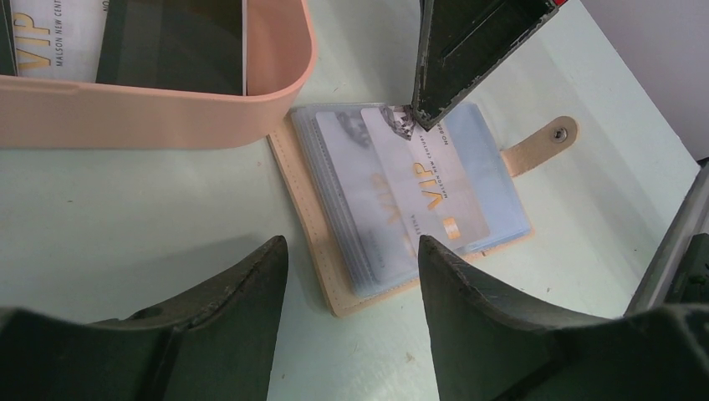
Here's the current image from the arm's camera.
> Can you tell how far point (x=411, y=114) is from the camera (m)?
Its depth is about 0.213 metres.
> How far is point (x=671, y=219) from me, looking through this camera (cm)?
Its depth is about 35.4 centimetres.
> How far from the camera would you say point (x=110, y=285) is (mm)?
I'd estimate 125 millimetres.
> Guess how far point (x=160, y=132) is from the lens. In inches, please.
Roughly 5.2 inches.
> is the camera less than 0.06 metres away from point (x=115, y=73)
No
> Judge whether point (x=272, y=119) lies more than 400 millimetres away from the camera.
No
